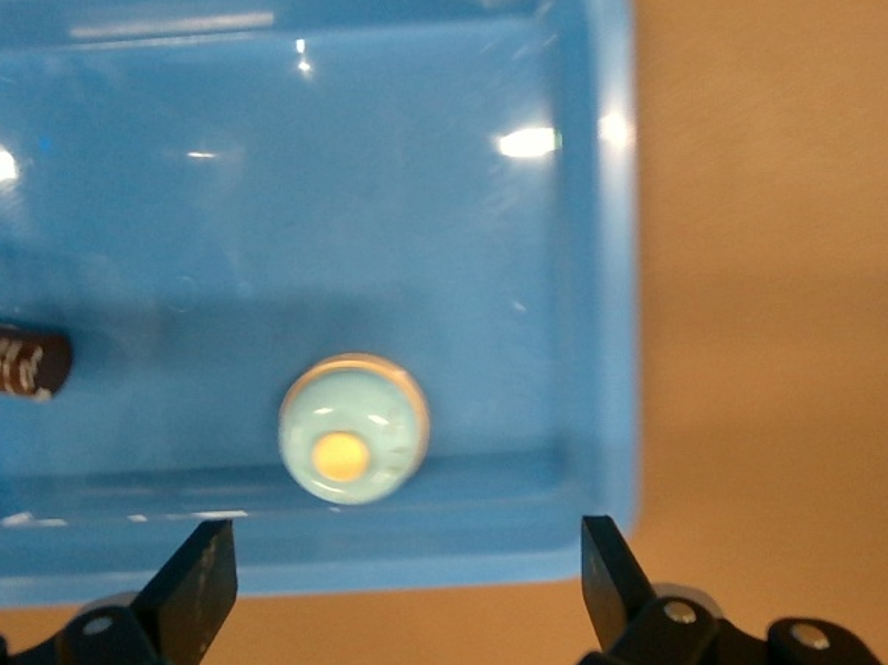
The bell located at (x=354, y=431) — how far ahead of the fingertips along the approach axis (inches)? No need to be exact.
roughly 3 inches

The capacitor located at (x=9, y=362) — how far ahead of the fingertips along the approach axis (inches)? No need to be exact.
roughly 4 inches

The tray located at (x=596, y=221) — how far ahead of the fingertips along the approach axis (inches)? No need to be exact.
roughly 3 inches

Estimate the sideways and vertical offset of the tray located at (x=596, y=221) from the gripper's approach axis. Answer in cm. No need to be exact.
right: 7 centimeters, then up: 9 centimeters

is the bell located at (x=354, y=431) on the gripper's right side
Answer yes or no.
no

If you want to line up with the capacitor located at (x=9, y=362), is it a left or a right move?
left

